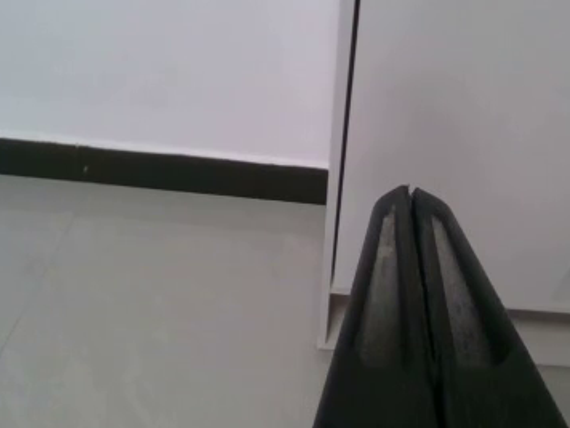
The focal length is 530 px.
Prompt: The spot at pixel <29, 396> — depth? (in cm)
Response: 55.6cm

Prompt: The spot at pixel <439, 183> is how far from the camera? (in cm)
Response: 37.5cm

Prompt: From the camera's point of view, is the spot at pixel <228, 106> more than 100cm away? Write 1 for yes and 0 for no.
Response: 0

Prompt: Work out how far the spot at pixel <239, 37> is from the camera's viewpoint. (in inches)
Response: 22.6in

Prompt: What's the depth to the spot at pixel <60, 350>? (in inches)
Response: 23.2in

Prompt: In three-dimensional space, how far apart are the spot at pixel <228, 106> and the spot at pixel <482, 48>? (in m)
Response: 0.388m

